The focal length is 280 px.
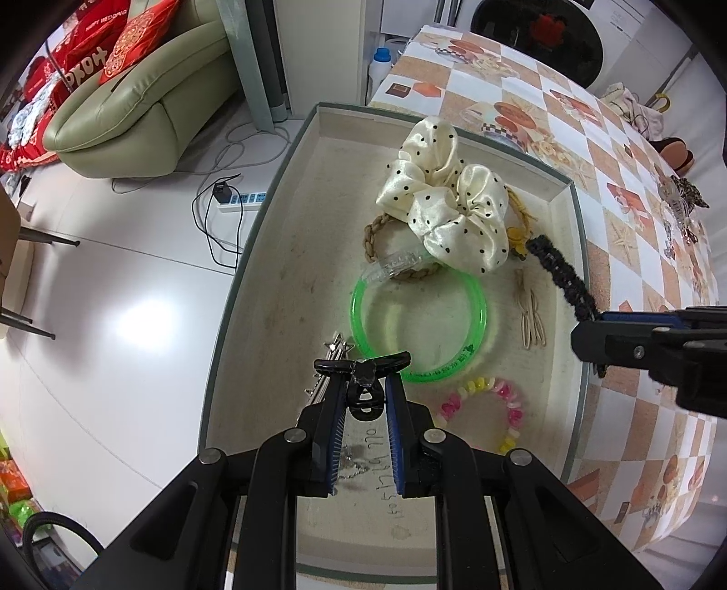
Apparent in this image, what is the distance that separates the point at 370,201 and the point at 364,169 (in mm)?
29

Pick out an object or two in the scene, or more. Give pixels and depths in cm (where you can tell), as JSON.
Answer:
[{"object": "pastel bead bracelet", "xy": [482, 404]}, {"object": "shallow beige box", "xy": [296, 151], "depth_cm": 15.4}, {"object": "beige clip", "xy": [530, 318], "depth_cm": 16.8}, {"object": "cream polka-dot scrunchie", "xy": [448, 200], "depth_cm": 13.3}, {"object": "braided tan band", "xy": [375, 228]}, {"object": "green bangle", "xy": [418, 318]}]

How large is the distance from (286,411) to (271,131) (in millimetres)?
1049

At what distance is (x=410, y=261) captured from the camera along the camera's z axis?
5.91 inches

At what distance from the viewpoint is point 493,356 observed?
0.526ft

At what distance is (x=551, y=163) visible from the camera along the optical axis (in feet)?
0.687

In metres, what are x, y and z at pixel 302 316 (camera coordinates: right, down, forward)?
(-0.037, 0.003, 0.159)

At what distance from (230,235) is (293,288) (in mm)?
722

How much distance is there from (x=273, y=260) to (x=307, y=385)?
0.255ft

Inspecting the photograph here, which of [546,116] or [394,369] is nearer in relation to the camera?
[394,369]

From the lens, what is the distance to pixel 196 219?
755 millimetres

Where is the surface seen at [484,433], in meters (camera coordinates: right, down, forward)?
(0.071, 0.075, 0.149)

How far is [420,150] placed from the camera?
147 mm

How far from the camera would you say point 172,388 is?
0.653 meters

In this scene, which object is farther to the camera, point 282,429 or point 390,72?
point 390,72

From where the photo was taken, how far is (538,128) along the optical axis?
0.723 feet

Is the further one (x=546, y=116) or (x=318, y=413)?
(x=546, y=116)

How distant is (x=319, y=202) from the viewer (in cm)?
17.6
